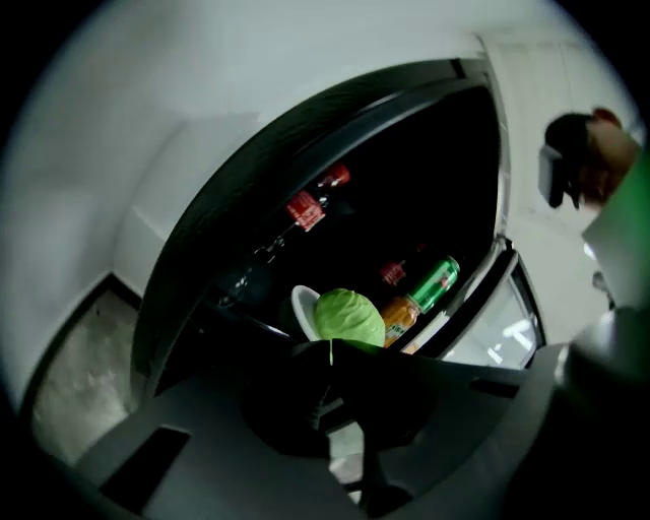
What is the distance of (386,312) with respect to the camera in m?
0.24

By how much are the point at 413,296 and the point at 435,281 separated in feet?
0.14

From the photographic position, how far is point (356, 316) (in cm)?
13.0

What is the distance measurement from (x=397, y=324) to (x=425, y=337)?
0.295ft

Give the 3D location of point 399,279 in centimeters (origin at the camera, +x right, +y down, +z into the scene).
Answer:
(14.2, 3.9, 28.4)

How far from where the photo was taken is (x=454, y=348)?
196 millimetres

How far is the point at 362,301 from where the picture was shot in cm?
14.2

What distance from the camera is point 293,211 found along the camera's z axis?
16.2 cm

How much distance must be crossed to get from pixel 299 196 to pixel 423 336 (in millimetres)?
317

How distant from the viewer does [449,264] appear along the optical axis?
0.22m

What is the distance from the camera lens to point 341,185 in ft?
0.61

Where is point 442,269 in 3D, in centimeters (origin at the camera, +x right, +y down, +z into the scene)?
(19.4, 1.6, 22.4)

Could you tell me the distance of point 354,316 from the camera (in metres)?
0.13

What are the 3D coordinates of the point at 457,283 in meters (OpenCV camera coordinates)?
(0.255, 0.047, 0.246)

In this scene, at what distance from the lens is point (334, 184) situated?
0.593ft
